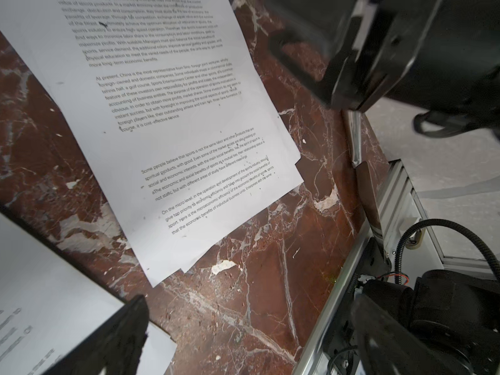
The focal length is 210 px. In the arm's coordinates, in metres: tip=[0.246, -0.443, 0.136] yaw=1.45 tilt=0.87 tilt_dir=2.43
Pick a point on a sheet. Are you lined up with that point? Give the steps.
Sheet: pixel (26, 306)
Going straight down, the gripper lands at: (175, 273)
Offset right in the picture ~ -0.094 m
Offset up in the picture ~ -0.011 m
Picture right, in the arm's axes = (cos(yaw), sin(yaw)) = (cos(1.45), sin(1.45)) = (0.121, 0.993)
Picture up, in the arm's axes = (-sin(yaw), cos(yaw)) = (-0.993, 0.121)
Move = offset right * picture right + offset up * picture up = -0.094 * (0.121, 0.993) + (-0.011) * (-0.993, 0.121) = (0.000, -0.095) m
Goal = tip + move = (0.246, -0.443) + (0.000, -0.095) = (0.246, -0.538) m
Distance to move = sqrt(0.000**2 + (-0.095)**2) = 0.095 m
Lined up (within 0.02 m)? 0.095 >= 0.02, so no
